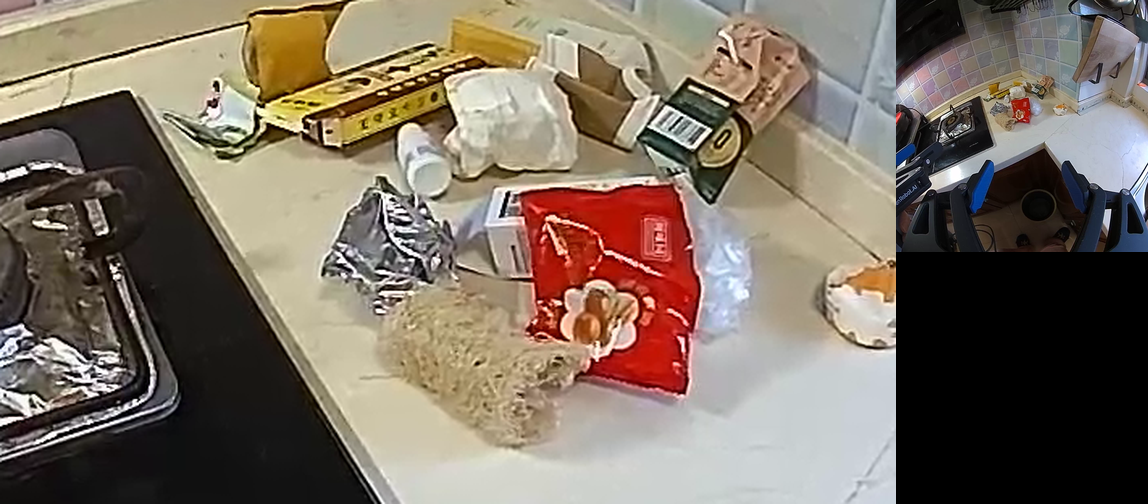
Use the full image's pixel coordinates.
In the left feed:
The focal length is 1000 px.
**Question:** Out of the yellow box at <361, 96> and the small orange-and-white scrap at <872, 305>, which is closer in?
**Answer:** The small orange-and-white scrap

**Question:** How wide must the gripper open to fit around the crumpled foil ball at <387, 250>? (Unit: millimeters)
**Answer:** 54mm

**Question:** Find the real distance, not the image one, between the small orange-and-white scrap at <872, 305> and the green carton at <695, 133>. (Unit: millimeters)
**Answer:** 141mm

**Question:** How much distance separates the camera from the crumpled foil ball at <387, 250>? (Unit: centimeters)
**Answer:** 47.4cm

